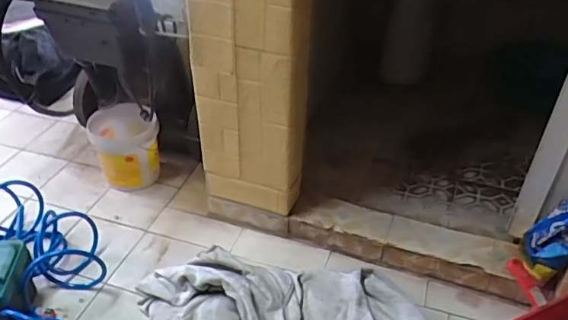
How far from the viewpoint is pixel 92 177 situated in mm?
1646

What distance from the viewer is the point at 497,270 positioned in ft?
4.148

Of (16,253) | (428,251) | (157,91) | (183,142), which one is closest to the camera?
(16,253)

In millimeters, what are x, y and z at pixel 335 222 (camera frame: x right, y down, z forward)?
(138, 170, 1387)

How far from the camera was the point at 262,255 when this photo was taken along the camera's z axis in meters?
1.358

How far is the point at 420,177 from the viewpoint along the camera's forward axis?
1674 mm

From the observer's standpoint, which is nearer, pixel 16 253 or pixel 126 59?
pixel 16 253

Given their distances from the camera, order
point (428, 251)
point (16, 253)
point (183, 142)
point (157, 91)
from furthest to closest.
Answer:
point (183, 142)
point (157, 91)
point (428, 251)
point (16, 253)

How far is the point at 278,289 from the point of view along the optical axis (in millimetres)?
1199

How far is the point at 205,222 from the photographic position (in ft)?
4.815

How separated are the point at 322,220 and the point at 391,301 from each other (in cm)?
28.4

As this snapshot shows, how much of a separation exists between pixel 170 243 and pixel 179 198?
189mm

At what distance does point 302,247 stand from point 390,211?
270 millimetres

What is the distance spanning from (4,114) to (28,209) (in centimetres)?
67.3

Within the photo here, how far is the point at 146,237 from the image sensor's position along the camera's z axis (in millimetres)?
1415

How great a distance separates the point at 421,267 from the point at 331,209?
0.278 m

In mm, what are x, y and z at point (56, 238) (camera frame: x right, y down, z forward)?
(-629, 218, 1376)

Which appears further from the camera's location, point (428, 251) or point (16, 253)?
point (428, 251)

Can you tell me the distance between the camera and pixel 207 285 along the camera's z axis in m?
1.164

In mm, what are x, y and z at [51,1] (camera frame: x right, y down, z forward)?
(-577, -391, 1258)

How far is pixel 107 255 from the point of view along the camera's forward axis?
4.468 ft

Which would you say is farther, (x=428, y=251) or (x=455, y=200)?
(x=455, y=200)

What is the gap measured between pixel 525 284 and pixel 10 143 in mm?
1698
